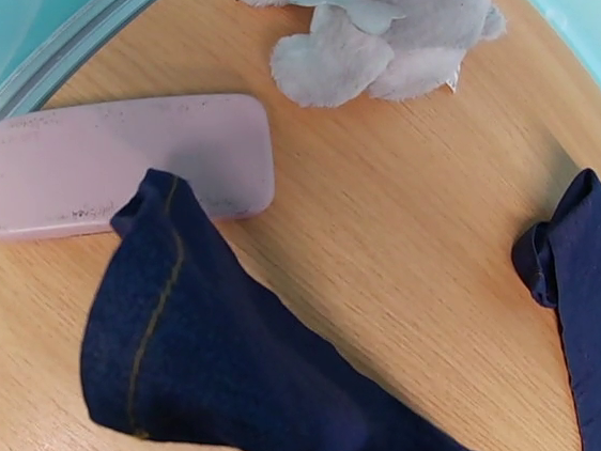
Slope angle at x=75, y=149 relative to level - 2°
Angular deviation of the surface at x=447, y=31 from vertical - 5°
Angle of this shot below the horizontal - 70°
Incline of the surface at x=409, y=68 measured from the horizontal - 72°
